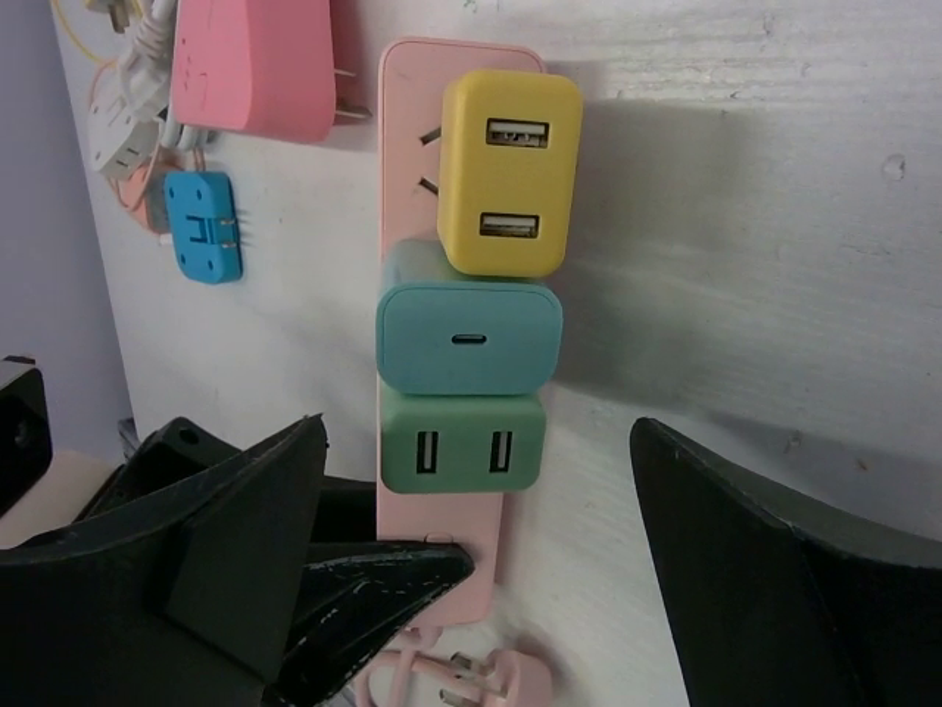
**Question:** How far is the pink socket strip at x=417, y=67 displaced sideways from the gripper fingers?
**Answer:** 1.5 centimeters left

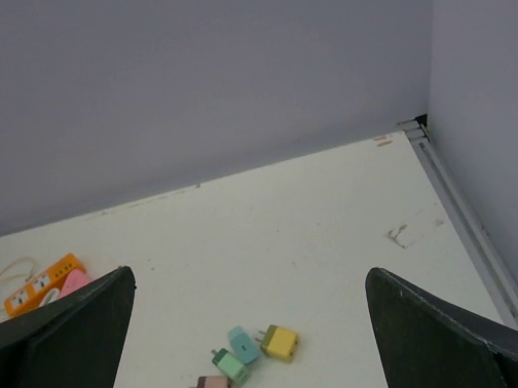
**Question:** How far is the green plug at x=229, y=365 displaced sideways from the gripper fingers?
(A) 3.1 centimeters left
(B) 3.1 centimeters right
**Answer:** A

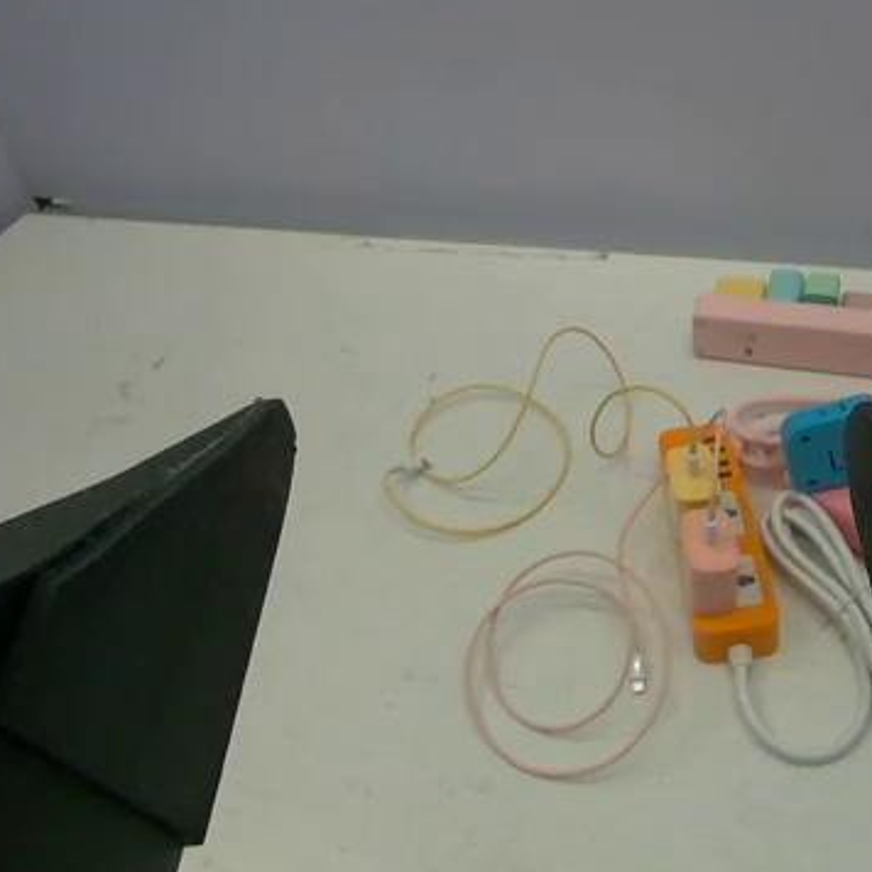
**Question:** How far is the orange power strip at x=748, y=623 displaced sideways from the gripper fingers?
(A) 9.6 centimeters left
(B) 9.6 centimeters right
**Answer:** B

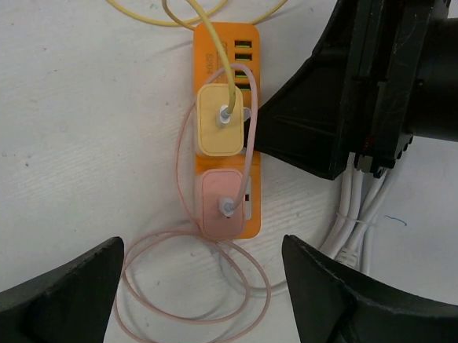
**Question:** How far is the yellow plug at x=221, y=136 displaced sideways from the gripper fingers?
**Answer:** 0.9 centimeters right

